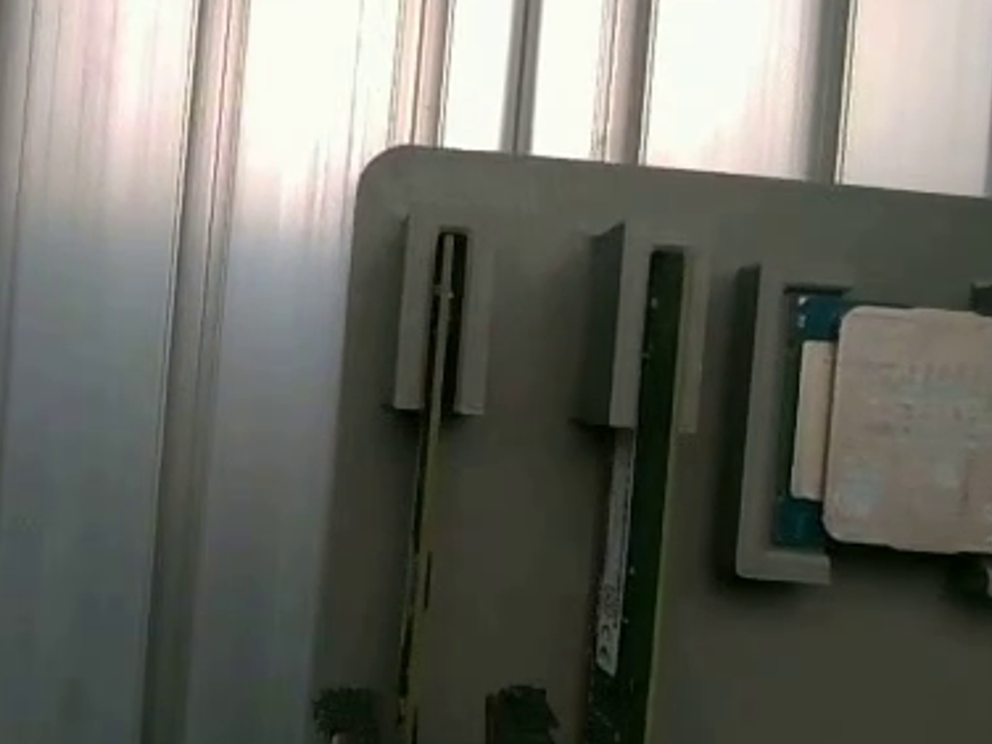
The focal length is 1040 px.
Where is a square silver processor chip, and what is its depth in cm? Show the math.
Location: (932, 426)
Opposite edges: (926, 553), (950, 311)
Apparent size = √((950 − 926)² + (553 − 311)²) = 243 px
Real size ≈ 4.3 cm
Distance = focal length × real size ÷ apparent size = 1040 × 4.3 ÷ 243 = 18.4 cm
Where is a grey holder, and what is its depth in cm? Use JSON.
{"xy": [539, 618], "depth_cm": 19.6}
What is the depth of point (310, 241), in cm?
20.0
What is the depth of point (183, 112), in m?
0.200
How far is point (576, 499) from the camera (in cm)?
19.6
